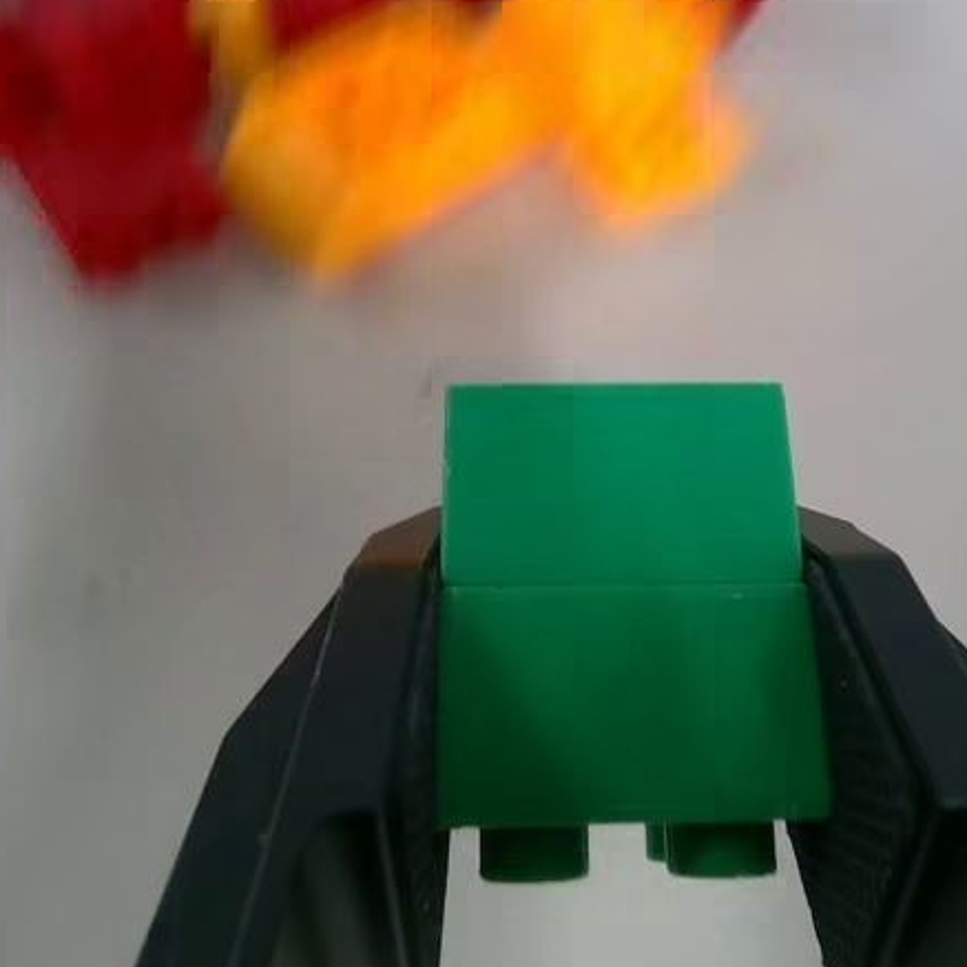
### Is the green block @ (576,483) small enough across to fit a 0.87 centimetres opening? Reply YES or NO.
NO

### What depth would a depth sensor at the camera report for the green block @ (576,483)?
8 centimetres

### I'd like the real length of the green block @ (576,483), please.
3 centimetres

